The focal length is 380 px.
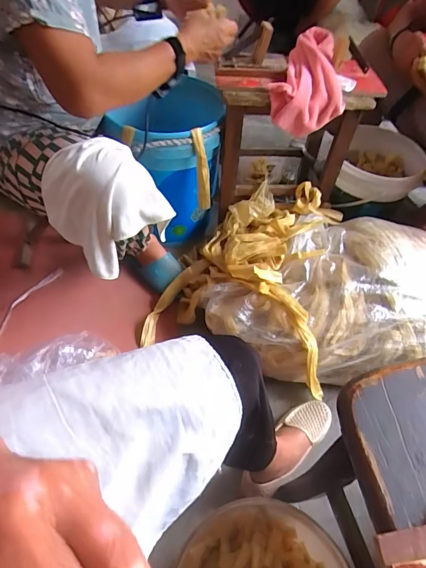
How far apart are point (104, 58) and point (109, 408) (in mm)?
529

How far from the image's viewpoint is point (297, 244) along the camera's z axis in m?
0.89

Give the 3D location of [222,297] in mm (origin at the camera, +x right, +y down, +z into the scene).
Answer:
(23, 32, 858)

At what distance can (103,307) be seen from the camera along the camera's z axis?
96.0cm

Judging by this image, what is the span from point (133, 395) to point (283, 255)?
57.6 centimetres

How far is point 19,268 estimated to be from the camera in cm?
102.1

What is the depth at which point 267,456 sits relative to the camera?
1.841 feet

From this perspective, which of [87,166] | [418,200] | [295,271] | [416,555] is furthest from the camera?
[418,200]

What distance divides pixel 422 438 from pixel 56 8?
724 mm

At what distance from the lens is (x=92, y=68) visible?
56.5 centimetres

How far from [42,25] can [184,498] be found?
25.31 inches

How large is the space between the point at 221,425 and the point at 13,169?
0.64 metres

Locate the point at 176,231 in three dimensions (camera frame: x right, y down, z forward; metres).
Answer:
(-0.102, -0.148, 1.057)

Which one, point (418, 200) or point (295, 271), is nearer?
point (295, 271)

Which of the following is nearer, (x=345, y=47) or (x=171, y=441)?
(x=171, y=441)

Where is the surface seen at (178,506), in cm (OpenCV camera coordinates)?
(-3.7, 23.3, 39.3)

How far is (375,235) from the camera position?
84.9 centimetres

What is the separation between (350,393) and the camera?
41.2 centimetres

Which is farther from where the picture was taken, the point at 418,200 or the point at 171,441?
the point at 418,200

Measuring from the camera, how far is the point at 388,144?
3.740 feet

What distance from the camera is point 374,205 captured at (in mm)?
1043

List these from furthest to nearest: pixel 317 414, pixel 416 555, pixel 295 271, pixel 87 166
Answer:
1. pixel 295 271
2. pixel 317 414
3. pixel 87 166
4. pixel 416 555

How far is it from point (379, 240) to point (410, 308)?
6.44 inches
